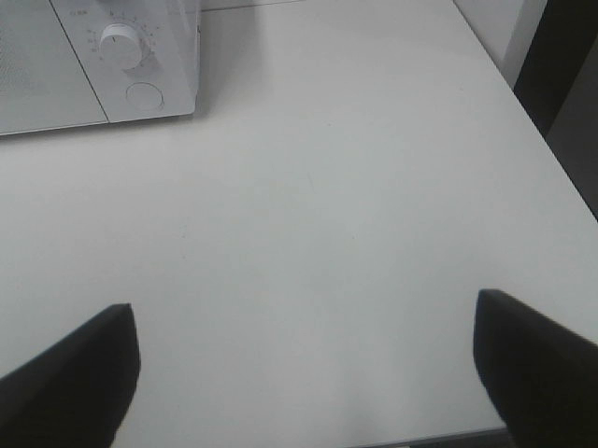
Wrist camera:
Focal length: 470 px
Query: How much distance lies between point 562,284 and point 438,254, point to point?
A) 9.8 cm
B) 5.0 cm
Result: A
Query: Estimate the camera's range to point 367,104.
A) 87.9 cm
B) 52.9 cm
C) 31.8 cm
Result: B
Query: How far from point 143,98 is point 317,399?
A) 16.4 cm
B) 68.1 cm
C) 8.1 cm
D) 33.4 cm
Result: D
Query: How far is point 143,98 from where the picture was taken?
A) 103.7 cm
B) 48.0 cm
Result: B
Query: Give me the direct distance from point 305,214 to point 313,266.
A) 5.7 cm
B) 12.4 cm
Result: A
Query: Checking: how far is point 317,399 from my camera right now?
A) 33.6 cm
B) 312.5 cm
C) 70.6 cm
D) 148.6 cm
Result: A
